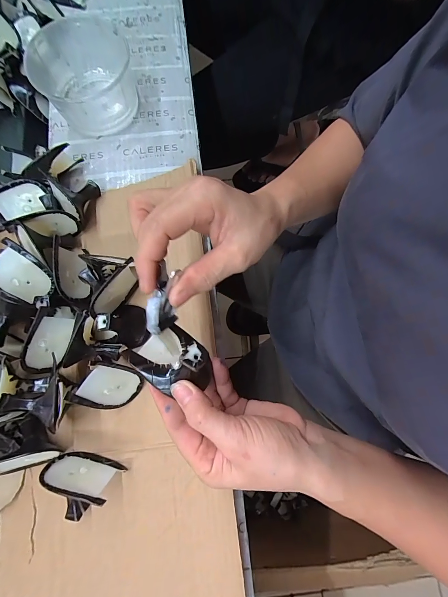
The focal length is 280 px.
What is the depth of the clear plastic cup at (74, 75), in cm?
35.3
